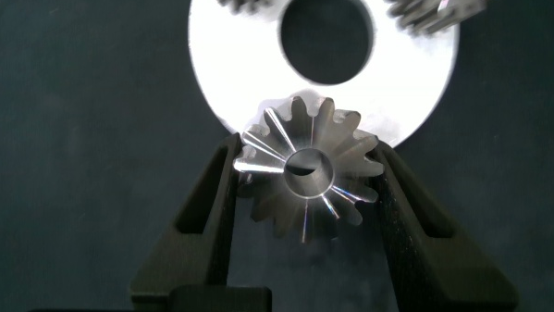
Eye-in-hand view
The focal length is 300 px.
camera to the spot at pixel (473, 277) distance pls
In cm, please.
About 6.9 cm

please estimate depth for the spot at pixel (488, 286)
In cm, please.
About 6.7 cm

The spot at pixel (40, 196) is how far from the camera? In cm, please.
About 16.4 cm

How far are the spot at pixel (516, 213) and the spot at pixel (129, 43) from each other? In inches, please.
About 9.7 in

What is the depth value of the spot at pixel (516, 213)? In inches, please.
About 7.2 in

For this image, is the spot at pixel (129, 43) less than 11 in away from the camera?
Yes

